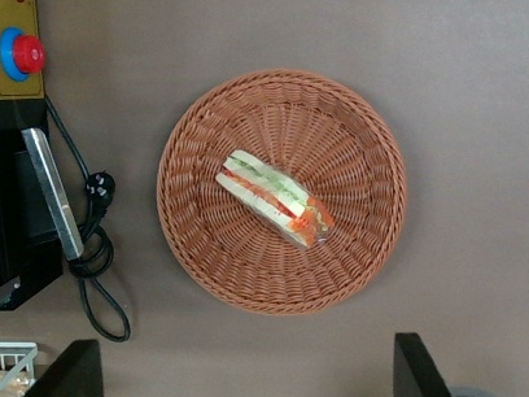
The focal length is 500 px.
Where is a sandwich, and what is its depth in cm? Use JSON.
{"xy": [274, 197], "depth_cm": 53.8}
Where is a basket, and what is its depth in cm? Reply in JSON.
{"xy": [186, 235], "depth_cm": 61.0}
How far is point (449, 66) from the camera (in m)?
0.613
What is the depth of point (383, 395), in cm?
69.1
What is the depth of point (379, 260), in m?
0.604
